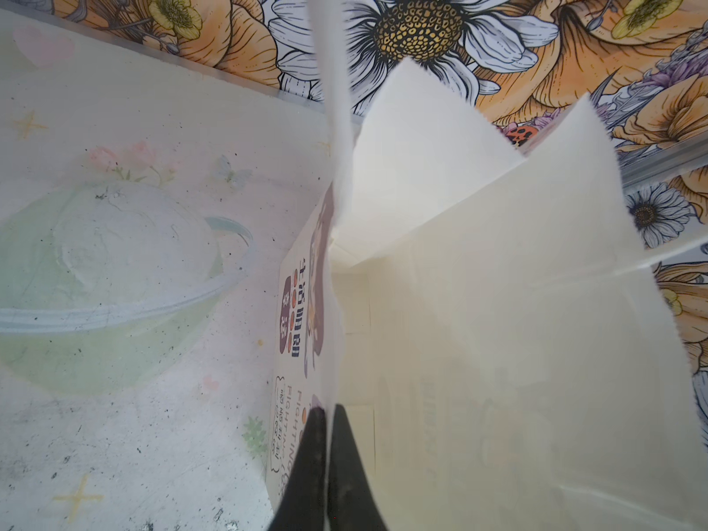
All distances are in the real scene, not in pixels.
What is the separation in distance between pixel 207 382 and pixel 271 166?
0.24 m

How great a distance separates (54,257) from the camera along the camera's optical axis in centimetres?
25.0

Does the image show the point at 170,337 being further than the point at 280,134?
No

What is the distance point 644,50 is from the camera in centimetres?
41.4

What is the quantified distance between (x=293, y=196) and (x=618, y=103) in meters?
0.53

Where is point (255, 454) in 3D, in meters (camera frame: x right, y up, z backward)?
(-0.097, -0.171, -0.286)

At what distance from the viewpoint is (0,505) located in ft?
0.66

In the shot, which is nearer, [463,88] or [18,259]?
[18,259]

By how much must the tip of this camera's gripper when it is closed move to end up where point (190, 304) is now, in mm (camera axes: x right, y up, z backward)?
(-160, 11, -196)

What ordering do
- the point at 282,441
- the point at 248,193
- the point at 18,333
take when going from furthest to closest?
the point at 248,193 > the point at 18,333 > the point at 282,441

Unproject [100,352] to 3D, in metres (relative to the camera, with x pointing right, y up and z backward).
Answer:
(-0.228, -0.073, -0.250)

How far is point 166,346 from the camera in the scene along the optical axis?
274 millimetres

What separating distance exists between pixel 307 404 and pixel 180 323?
23.3 cm

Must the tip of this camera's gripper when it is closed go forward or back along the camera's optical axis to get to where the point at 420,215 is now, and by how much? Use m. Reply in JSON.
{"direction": "forward", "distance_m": 0.093}

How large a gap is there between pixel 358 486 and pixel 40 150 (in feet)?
1.31

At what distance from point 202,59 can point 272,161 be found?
0.538 ft

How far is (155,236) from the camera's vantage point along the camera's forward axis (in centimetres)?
29.3

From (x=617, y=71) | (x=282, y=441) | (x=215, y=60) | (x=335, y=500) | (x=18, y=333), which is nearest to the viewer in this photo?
(x=335, y=500)

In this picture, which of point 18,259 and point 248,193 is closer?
point 18,259

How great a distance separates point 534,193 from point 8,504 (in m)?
0.40

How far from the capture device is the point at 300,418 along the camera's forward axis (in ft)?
0.41

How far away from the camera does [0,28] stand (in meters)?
0.28

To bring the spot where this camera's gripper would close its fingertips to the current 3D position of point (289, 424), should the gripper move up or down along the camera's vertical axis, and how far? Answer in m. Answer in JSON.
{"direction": "down", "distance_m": 0.026}

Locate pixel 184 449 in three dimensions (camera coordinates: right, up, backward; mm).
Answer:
(-154, -156, -261)

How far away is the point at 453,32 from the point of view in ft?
1.24

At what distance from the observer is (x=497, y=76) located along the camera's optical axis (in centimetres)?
44.3

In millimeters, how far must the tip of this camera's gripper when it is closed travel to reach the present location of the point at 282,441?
79
